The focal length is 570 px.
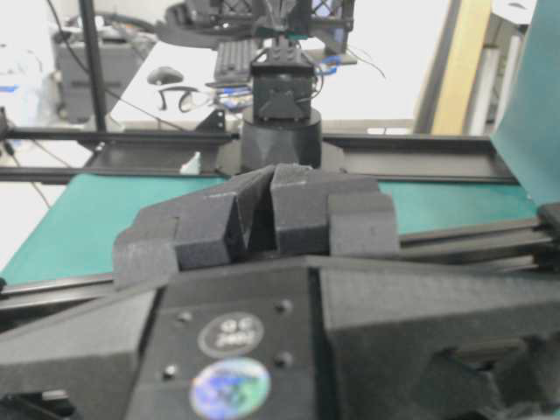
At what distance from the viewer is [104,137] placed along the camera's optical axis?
812 mm

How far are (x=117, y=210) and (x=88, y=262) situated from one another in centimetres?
9.8

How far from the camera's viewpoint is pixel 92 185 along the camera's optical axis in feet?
2.276

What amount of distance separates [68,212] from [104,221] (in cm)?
4.3

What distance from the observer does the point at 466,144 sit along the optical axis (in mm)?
962

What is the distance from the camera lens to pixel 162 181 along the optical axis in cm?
72.5

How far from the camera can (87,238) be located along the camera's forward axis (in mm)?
605

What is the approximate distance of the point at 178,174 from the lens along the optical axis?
734 millimetres

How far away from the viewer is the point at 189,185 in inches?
28.60

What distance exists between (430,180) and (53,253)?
0.532 metres

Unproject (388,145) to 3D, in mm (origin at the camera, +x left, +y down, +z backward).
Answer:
(-183, -118, -928)

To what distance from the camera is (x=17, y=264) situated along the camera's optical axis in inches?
21.76

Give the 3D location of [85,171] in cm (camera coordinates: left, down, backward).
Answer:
(24.3, -5.8, -72.3)

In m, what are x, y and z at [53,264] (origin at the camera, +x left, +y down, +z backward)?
(0.220, 0.046, -0.562)

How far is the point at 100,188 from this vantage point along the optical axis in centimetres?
68.8
